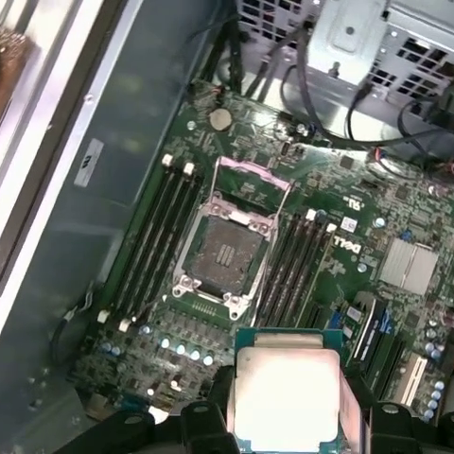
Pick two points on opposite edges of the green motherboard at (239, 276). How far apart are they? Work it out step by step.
True size ≈ 30.7 cm
Edges: (127, 231), (439, 358)
Apparent size = sqrt((439 - 127)^2 + (358 - 231)^2) = 337 px
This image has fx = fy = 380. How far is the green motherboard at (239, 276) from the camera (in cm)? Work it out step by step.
Distance = focal length * true size / apparent size = 380 * 30.7 / 337 = 34.6 cm
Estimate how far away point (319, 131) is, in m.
0.329
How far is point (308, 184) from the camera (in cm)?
34.7
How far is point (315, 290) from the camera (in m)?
0.345
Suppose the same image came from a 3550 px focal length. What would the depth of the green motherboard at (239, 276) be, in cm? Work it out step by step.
Distance = focal length * true size / apparent size = 3550 * 30.7 / 337 = 323.4 cm
